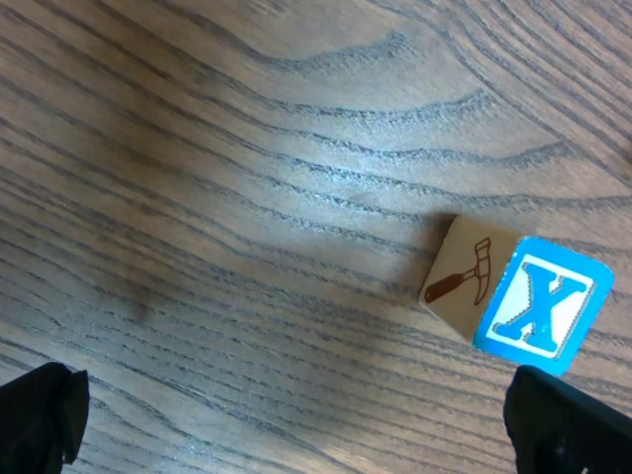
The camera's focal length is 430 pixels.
<question>Let me know the depth of point [395, 292]. In cm, please. Roughly is fine. Leave out the unit.</question>
<answer>14</answer>
<question>Let me know the depth of point [91, 410]. In cm, please. Roughly is fine. Leave out the unit.</question>
<answer>12</answer>
<question>Let me know the depth of point [589, 408]. In cm, please. Roughly is fine. Leave out the unit.</question>
<answer>7</answer>
<question>Let me know the depth of point [441, 20]. In cm, please. Roughly is fine. Leave out the unit.</question>
<answer>12</answer>
<question>Let me know the depth of point [519, 208]. In cm, please. Roughly is fine. Leave out the unit.</question>
<answer>14</answer>
<question>Let me know the depth of point [561, 344]. In cm, please. Roughly is fine. Leave out the unit.</question>
<answer>11</answer>
<question>How far back from the lens is point [38, 225]? In cm, please. Roughly is fine. Leave out the unit.</question>
<answer>11</answer>
<question>Estimate, in the real 3D scene, the distance from point [519, 208] to point [589, 408]. In cm, please. Roughly is fine. Leave out the unit.</question>
<answer>8</answer>
